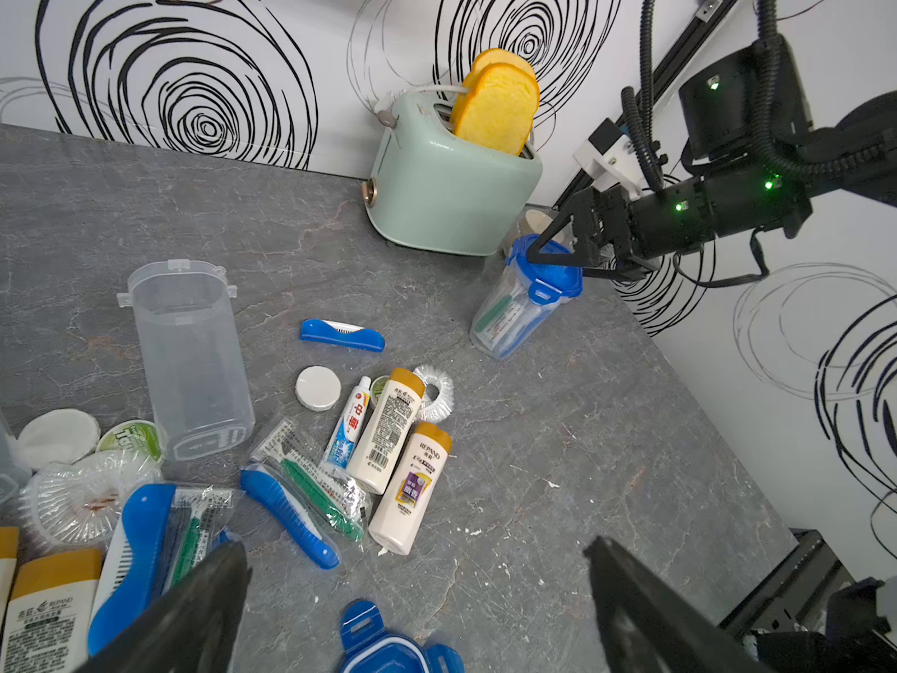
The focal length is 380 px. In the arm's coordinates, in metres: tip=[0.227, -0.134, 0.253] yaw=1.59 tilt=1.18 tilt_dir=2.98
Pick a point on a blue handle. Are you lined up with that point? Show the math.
Blue handle: at (259, 484)
Going straight down, the gripper lands at: (279, 623)
Gap right in the image ~ -0.035 m
Gap up in the image ~ 0.085 m
Image right, in the arm's axes = (cos(yaw), sin(yaw)) = (cos(1.59), sin(1.59)) = (-0.019, 1.000)
Image up, in the arm's axes = (-sin(yaw), cos(yaw)) = (-1.000, -0.019)
Move = gap right * image right + gap up * image up = -0.035 * (-0.019, 1.000) + 0.085 * (-1.000, -0.019) = (-0.084, -0.037) m
New position = tip + move = (0.227, -0.134) + (-0.084, -0.037) = (0.143, -0.171) m
Distance to move = sqrt((-0.084)**2 + (-0.037)**2) = 0.092 m
Lined up (within 0.02 m)? 0.092 >= 0.02, so no
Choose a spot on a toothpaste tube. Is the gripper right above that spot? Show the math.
Toothpaste tube: at (346, 436)
Going straight down, the gripper lands at: (279, 623)
Gap right in the image ~ 0.032 m
Gap up in the image ~ 0.139 m
Image right, in the arm's axes = (cos(yaw), sin(yaw)) = (cos(1.59), sin(1.59)) = (-0.019, 1.000)
Image up, in the arm's axes = (-sin(yaw), cos(yaw)) = (-1.000, -0.019)
Move = gap right * image right + gap up * image up = 0.032 * (-0.019, 1.000) + 0.139 * (-1.000, -0.019) = (-0.140, 0.029) m
New position = tip + move = (0.227, -0.134) + (-0.140, 0.029) = (0.087, -0.105) m
Distance to move = sqrt((-0.140)**2 + 0.029**2) = 0.143 m
Lined up (within 0.02 m)? 0.143 >= 0.02, so no
